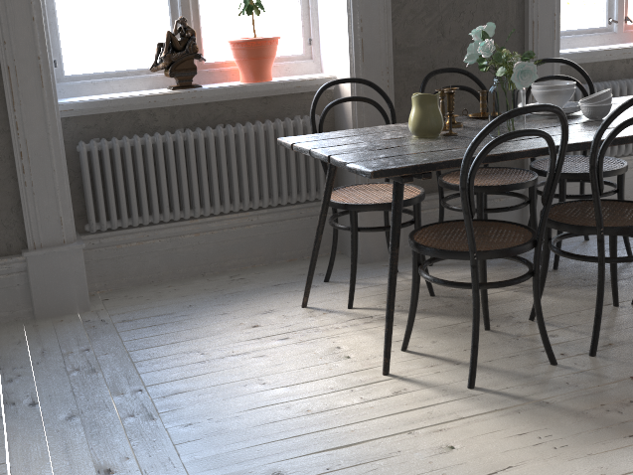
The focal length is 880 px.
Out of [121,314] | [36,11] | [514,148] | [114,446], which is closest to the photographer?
[114,446]

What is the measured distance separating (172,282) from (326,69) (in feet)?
4.29

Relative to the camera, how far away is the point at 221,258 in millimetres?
4325

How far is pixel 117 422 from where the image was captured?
9.16 ft

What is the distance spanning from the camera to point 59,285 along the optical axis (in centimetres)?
380

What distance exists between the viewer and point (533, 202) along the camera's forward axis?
3964 mm

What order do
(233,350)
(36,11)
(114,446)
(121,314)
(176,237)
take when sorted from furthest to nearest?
(176,237), (121,314), (36,11), (233,350), (114,446)

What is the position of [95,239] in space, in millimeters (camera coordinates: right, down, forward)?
(-1025, 12, 4048)

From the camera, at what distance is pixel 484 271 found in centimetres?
328

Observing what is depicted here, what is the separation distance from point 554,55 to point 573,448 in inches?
100

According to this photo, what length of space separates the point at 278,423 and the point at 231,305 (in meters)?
1.17

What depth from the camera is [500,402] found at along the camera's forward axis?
2.80 m

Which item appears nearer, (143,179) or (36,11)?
(36,11)

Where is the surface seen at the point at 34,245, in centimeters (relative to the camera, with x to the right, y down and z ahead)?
(-122, 4, 375)

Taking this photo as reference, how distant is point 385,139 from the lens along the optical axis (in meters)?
3.41

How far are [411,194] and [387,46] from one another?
819mm

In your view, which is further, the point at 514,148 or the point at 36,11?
the point at 36,11

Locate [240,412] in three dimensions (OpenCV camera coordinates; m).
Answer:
(-0.24, 0.56, 2.82)

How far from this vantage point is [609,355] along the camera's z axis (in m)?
3.11

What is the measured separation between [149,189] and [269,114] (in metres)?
0.69

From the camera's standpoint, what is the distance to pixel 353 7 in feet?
13.3

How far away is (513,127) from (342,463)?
142 cm

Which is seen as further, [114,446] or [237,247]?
[237,247]
